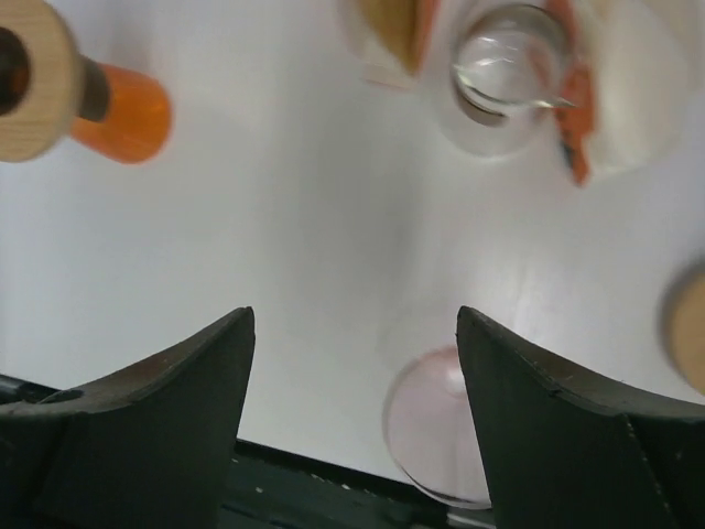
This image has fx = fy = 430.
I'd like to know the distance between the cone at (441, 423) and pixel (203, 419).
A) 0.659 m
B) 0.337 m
B
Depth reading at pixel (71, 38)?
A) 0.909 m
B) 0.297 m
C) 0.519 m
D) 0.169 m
B
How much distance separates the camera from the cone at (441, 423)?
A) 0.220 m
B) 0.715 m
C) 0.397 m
C
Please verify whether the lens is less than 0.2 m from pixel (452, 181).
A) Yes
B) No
B
